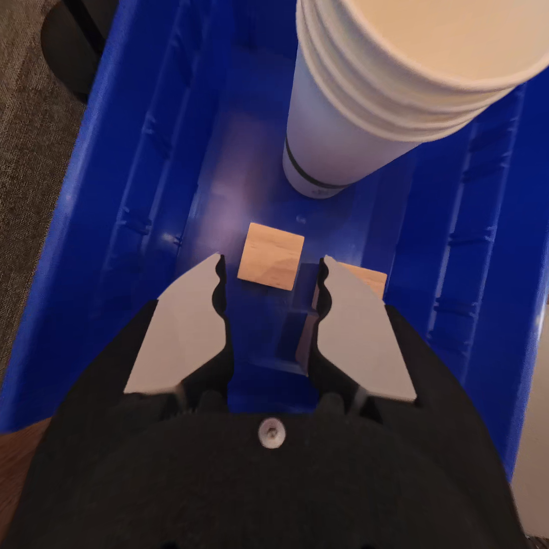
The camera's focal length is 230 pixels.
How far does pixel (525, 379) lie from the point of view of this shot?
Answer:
0.109 m.
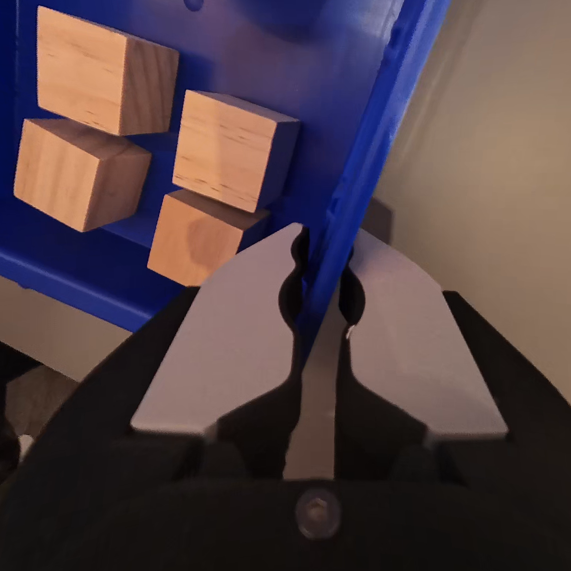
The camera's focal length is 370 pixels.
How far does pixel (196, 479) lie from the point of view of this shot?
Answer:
0.060 m.
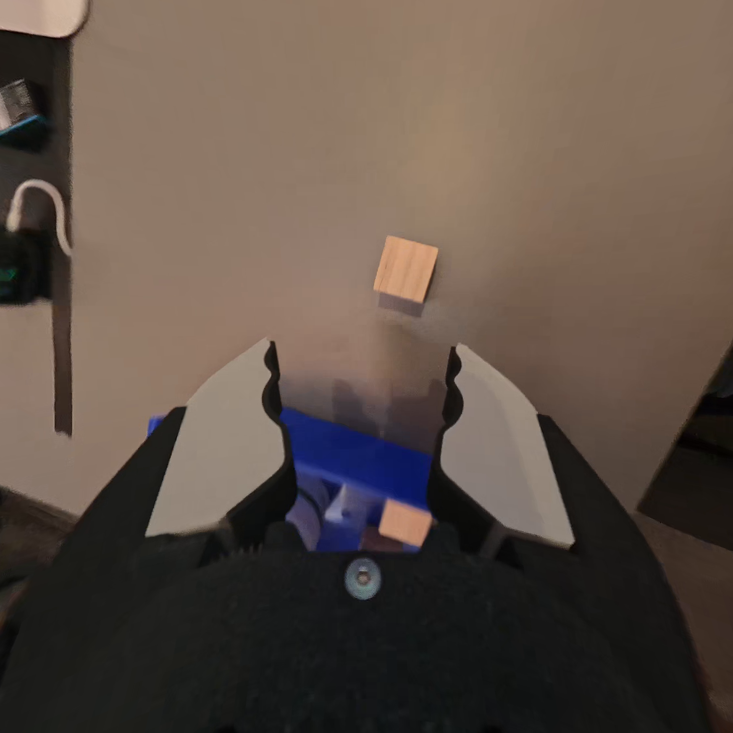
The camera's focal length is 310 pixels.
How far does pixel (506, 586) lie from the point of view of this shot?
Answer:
0.049 m.
